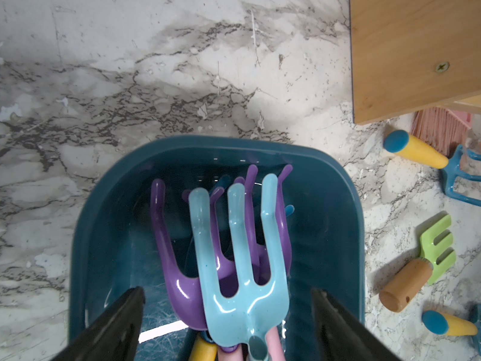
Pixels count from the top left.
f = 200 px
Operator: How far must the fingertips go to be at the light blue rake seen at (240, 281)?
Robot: approx 2.0 centimeters
